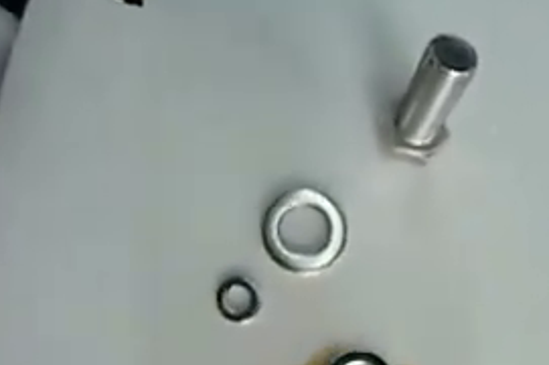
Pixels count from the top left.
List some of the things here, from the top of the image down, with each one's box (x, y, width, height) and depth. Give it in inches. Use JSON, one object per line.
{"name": "silver metal bolt", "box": [395, 34, 83, 122], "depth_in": 5.3}
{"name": "small metal ring", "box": [263, 189, 83, 85], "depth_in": 6.8}

